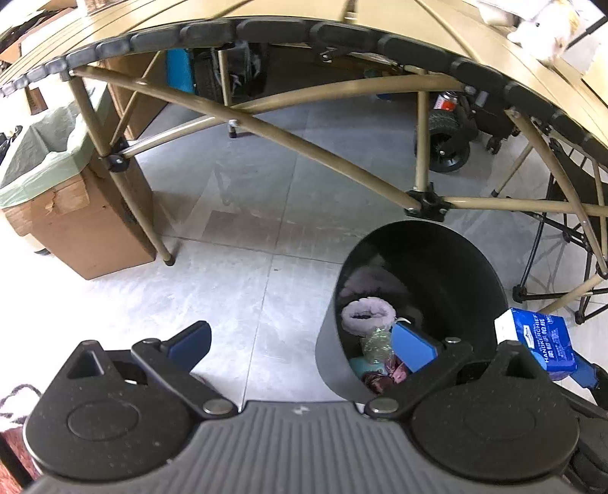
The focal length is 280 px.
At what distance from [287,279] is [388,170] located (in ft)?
1.395

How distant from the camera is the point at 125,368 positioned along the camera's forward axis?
7.8 cm

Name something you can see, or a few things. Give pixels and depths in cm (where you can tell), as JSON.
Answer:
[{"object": "bin", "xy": [448, 266], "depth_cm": 35.3}, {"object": "shiny wrapper", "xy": [376, 342], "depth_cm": 45.0}, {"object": "folding table", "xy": [342, 30], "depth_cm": 8.9}, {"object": "pale crumpled wad", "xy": [366, 315], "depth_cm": 49.8}, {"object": "green bag", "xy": [57, 151]}]

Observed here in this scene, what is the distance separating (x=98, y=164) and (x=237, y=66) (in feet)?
1.524

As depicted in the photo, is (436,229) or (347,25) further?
(436,229)

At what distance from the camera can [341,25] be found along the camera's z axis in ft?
0.289

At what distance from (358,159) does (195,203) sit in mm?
450

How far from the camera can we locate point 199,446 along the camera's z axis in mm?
45

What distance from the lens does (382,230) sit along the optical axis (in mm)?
315

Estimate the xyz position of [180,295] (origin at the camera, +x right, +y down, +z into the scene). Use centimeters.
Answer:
(-25.3, 8.4, 54.6)

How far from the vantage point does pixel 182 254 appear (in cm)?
58.9

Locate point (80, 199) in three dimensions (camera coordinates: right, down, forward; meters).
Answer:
(-0.337, -0.083, 0.328)

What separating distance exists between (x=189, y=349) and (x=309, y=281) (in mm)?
473

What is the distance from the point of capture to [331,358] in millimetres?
326

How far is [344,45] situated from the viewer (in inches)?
3.71

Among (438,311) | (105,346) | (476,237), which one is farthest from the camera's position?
(476,237)

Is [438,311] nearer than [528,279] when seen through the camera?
Yes

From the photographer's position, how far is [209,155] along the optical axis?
2.414 ft
